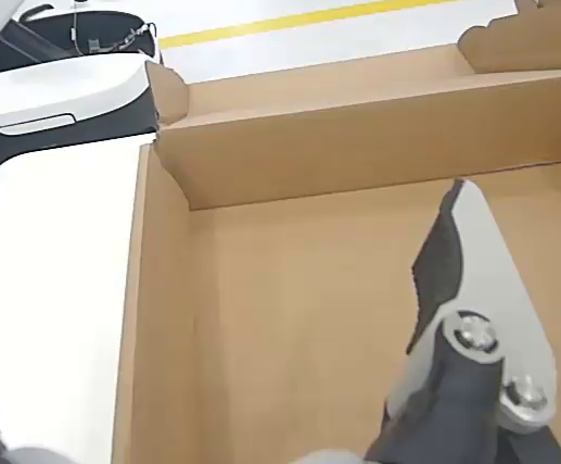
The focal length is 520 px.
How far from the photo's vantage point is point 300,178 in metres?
0.382

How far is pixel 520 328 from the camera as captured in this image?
0.322ft

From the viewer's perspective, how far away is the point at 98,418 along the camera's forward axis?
294 millimetres

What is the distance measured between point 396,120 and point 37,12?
154.2 cm

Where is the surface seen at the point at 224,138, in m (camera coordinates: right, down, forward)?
(-0.038, -0.065, 0.358)

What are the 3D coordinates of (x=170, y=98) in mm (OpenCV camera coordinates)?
(-98, -120, 454)

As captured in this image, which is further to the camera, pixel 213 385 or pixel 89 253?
pixel 89 253

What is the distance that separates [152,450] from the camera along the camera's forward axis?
21.8 cm

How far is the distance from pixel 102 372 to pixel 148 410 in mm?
102

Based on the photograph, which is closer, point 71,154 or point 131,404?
point 131,404

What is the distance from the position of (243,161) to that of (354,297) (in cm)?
11.8

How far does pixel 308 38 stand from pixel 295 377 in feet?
6.141

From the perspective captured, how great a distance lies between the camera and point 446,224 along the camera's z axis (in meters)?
0.117

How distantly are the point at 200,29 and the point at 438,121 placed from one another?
6.323ft

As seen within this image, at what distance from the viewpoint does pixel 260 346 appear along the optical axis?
306mm

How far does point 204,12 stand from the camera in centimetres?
217.8

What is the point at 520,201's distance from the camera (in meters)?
0.374

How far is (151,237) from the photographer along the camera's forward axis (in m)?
0.288

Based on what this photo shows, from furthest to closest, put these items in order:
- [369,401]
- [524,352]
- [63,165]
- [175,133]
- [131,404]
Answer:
[63,165]
[175,133]
[369,401]
[131,404]
[524,352]

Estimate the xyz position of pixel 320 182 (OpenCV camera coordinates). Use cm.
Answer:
(2.9, -3.6, 38.5)

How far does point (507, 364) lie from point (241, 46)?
2.025 meters

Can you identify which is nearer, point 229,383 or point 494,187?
point 229,383

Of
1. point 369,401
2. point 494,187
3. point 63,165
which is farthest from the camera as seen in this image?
point 63,165
